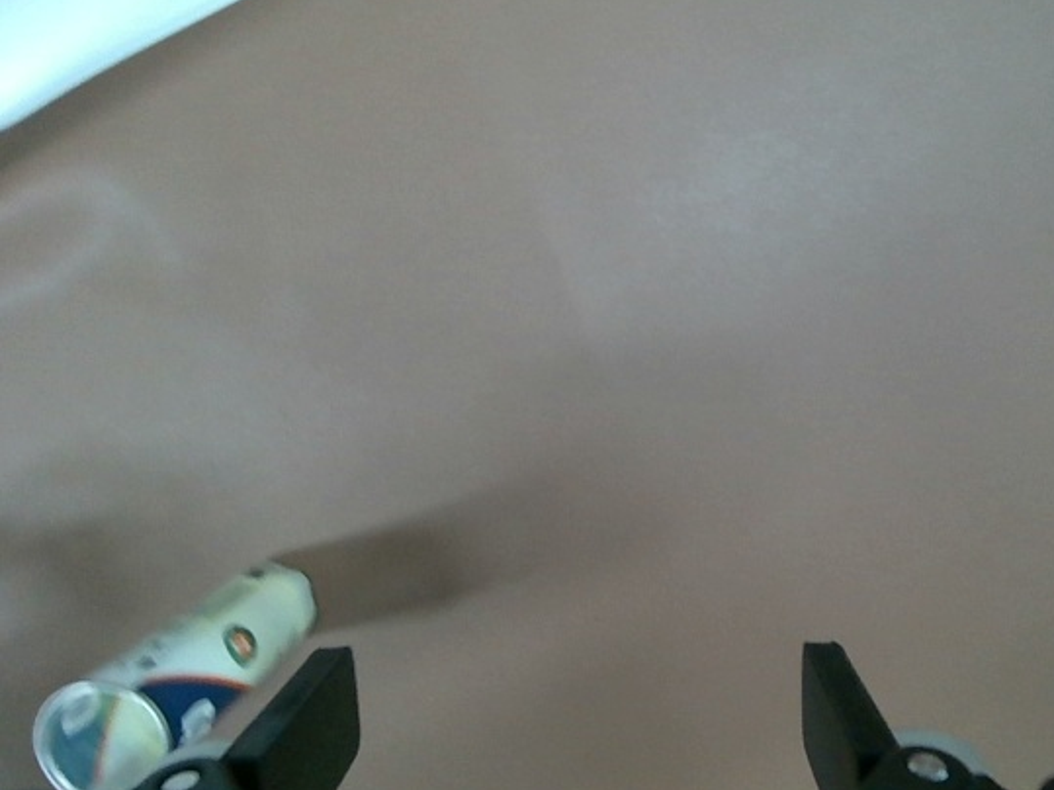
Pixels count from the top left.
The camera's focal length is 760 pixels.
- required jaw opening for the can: 70 millimeters
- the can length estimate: 210 millimeters
